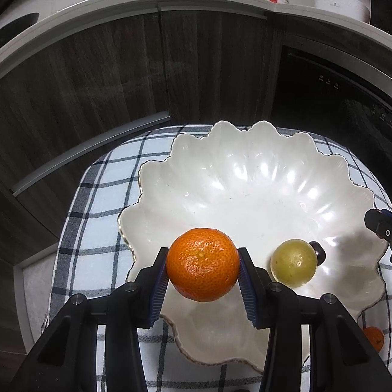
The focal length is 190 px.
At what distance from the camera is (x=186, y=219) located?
0.211m

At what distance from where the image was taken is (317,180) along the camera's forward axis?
0.707ft

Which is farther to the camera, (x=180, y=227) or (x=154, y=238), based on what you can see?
(x=180, y=227)

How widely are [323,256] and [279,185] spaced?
0.116 m

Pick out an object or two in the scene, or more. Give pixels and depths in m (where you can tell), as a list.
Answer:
- small dark grape [318,253]
- mandarin [202,265]: 0.089 m
- white scalloped bowl [235,187]: 0.242 m
- green grape [293,266]: 0.136 m

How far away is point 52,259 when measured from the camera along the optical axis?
0.659 m

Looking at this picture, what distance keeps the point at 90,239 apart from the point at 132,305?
0.585ft

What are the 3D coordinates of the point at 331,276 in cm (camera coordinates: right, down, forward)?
(15.4, 8.9, 15.4)

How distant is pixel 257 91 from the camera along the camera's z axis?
58.8 cm

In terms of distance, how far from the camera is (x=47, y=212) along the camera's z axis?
50.3 centimetres

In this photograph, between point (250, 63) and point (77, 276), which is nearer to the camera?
point (77, 276)

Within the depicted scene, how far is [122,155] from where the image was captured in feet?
1.001

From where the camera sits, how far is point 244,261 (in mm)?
97

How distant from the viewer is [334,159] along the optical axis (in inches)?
7.70

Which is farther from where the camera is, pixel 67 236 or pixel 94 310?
pixel 67 236

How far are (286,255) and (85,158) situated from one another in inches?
21.63

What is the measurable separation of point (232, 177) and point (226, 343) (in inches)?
7.70

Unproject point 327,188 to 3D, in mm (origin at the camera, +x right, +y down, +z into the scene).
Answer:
(179, -13, 205)
